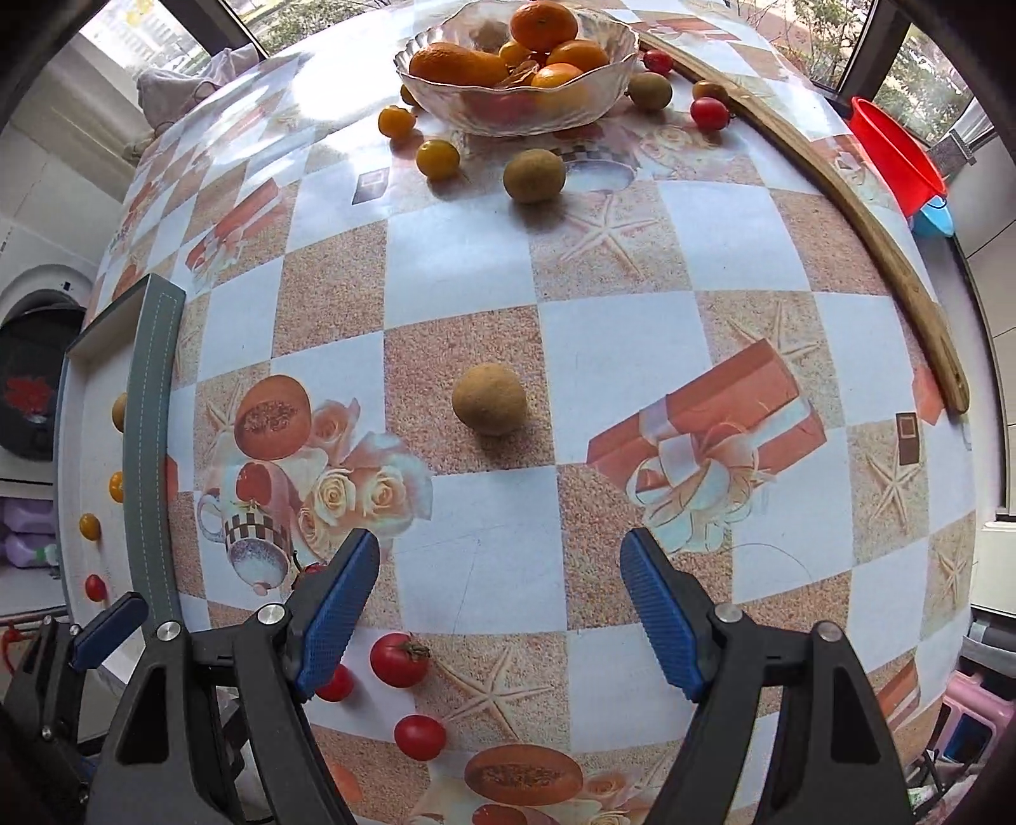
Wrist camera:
1. Quick check: width of the brown longan?
1.0 inches
2. At what distance from the camera does the brown longan appear?
5.0 inches
